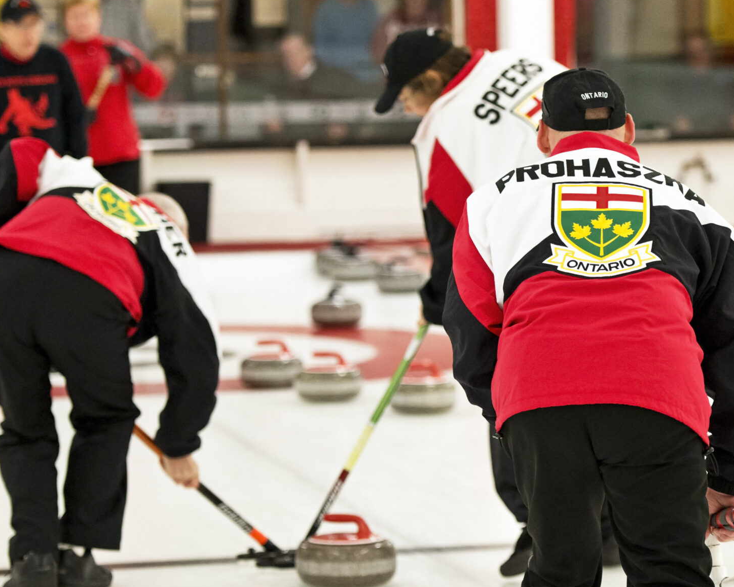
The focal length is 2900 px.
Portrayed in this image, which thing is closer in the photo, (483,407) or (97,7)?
(483,407)

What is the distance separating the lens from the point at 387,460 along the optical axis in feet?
30.4

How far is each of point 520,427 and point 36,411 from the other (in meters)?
2.38

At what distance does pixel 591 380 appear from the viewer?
392 cm

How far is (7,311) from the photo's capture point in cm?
609

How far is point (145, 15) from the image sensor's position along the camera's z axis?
1079 inches

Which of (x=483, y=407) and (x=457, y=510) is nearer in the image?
(x=483, y=407)

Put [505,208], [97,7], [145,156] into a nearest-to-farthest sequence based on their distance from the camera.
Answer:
[505,208] → [97,7] → [145,156]

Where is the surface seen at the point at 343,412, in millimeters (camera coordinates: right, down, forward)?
(-86, 446, 10854)

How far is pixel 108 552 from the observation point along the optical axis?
23.8 feet

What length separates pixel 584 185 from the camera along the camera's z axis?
408 centimetres

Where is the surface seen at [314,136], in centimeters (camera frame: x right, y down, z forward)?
(-49, -148, 2728)

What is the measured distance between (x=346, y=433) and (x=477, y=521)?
2420 millimetres

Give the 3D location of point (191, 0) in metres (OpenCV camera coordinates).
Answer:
(-1.68, -2.80, 27.65)

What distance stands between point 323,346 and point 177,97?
13.6 metres

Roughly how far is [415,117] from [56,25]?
3479mm

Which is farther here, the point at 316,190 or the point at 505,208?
the point at 316,190

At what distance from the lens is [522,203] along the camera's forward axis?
4.13 metres

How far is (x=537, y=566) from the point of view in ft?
13.6

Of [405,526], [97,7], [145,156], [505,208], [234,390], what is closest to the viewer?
[505,208]

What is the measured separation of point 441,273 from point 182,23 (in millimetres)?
21335

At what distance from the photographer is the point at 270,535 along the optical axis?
744 cm

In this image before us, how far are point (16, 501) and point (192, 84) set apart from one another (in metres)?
21.4
